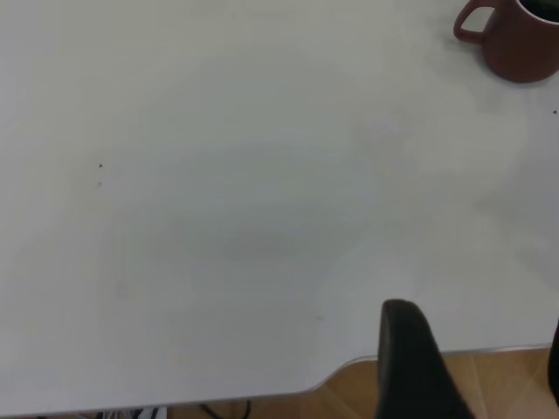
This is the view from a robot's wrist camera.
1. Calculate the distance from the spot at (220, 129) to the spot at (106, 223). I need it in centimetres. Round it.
~15 centimetres.
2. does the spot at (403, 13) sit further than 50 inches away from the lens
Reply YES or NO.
NO.
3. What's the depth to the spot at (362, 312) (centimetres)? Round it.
~48 centimetres.
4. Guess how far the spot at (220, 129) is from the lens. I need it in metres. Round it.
~0.56 metres.
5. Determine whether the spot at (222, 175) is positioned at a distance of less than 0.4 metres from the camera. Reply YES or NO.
NO.
